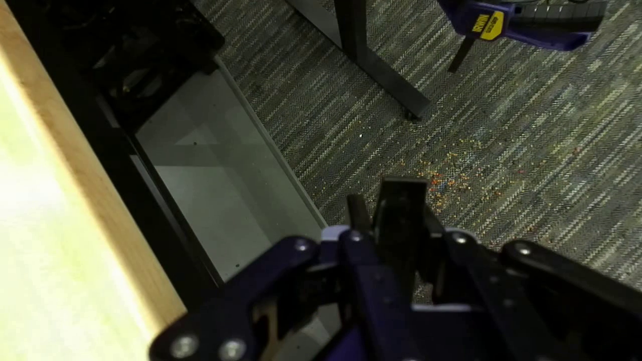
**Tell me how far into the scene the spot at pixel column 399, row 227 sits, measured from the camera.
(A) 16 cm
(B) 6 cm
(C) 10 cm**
(A)

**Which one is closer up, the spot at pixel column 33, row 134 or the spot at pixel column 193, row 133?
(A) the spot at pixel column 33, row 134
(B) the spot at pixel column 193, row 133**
(A)

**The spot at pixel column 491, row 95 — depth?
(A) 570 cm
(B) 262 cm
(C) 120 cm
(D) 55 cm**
(C)

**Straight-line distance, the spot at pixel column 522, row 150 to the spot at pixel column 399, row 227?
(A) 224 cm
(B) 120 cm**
(B)

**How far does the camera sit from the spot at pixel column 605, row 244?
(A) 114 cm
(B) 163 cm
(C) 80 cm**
(A)

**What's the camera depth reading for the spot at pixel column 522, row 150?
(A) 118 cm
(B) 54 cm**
(A)

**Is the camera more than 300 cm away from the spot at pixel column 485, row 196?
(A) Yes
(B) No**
(B)

